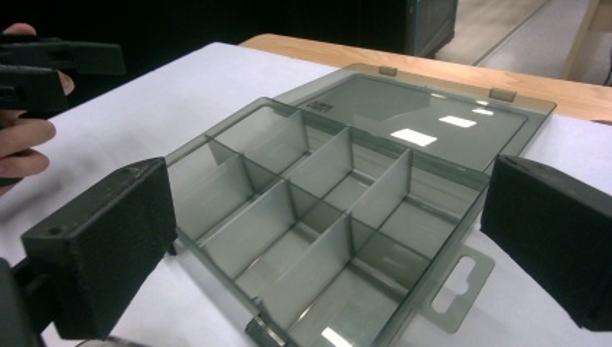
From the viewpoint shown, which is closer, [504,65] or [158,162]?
[158,162]

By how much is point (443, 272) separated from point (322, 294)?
0.225 feet

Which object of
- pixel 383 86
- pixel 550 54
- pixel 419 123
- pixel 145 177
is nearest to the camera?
pixel 145 177

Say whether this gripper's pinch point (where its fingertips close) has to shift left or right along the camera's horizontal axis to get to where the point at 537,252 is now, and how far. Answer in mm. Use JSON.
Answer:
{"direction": "right", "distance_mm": 44}

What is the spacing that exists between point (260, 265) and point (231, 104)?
236 millimetres

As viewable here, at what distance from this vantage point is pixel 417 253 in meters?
0.143

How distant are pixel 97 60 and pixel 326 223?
0.247 metres

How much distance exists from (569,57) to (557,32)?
34.17 inches

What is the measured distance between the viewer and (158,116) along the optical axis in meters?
0.390

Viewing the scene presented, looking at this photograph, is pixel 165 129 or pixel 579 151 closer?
pixel 579 151

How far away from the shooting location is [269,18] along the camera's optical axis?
1272 mm

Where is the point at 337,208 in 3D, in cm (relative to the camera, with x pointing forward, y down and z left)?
(16.9, 1.9, -1.7)

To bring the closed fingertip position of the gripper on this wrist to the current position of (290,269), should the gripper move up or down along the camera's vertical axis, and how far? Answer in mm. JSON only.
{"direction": "down", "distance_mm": 36}

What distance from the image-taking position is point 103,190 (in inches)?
2.77

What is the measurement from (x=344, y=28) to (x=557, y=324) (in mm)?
1368

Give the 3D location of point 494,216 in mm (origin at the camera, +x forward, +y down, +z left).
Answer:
(82, 11, -50)

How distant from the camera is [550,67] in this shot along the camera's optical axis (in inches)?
61.82

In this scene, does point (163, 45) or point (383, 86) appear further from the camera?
point (163, 45)

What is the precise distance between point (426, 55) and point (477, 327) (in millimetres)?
1858

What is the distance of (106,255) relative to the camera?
0.063 m

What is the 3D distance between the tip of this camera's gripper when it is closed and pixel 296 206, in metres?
0.094

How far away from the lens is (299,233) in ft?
0.693

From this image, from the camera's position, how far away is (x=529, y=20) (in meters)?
2.022

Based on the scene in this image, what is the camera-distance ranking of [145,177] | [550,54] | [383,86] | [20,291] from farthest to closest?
1. [550,54]
2. [383,86]
3. [145,177]
4. [20,291]

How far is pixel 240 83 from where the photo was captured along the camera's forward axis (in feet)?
1.368

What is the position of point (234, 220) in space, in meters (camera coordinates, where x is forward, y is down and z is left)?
(0.175, 0.026, 0.039)

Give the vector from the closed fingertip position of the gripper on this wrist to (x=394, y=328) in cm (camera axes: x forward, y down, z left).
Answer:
(1.0, 5.2, -2.6)
